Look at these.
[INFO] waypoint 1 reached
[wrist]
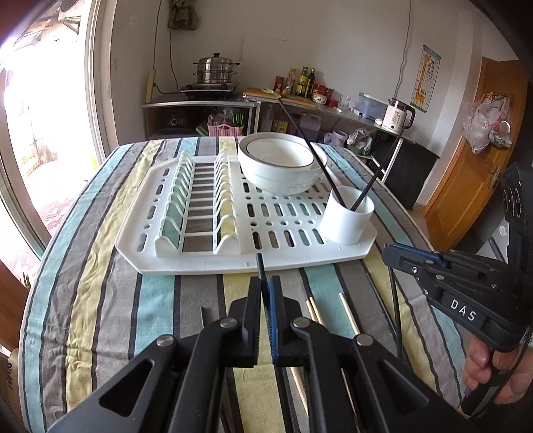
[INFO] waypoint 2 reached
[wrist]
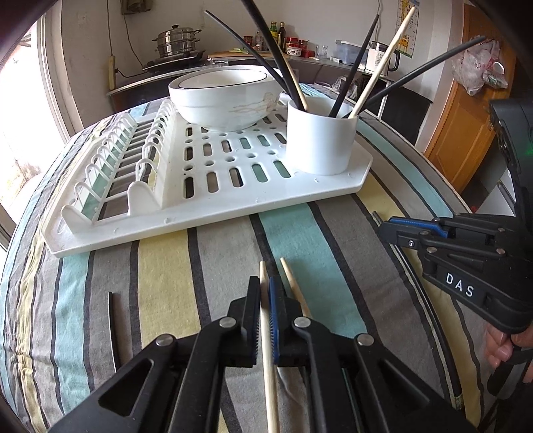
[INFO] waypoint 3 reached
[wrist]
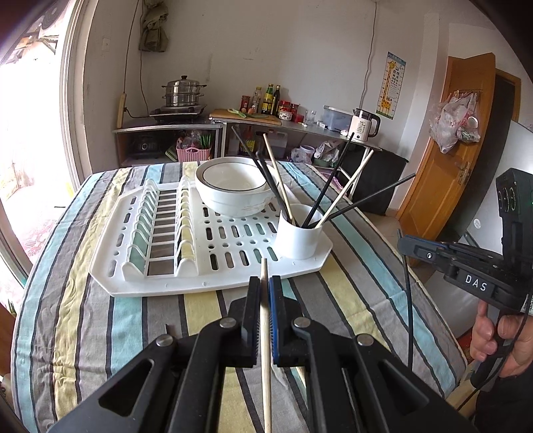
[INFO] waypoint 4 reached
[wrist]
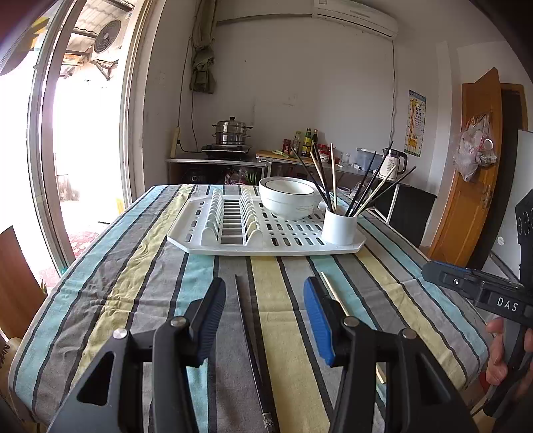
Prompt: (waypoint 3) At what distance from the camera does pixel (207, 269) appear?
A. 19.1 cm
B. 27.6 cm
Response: B

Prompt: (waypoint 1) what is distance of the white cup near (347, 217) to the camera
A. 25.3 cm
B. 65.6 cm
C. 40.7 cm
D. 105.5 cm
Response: A

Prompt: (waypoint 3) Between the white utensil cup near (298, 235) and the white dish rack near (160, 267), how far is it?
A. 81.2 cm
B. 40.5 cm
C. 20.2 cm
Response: C

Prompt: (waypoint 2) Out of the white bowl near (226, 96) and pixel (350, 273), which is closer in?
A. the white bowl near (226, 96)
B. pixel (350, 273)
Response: B

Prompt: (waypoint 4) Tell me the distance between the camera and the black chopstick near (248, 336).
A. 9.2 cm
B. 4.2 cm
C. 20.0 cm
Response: C

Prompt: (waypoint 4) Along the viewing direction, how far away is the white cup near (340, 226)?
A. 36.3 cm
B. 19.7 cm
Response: A

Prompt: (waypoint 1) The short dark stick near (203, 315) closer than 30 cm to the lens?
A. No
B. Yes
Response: B

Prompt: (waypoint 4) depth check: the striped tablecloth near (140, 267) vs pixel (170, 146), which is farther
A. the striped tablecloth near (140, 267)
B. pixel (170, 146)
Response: B

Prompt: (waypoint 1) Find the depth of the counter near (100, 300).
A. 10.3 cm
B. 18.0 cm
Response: B

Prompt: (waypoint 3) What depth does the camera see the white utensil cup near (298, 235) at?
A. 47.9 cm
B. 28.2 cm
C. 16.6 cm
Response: B

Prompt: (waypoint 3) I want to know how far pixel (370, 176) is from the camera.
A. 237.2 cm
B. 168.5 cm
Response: B

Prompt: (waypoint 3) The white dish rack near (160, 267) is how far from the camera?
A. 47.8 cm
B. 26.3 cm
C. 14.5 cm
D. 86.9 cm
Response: B

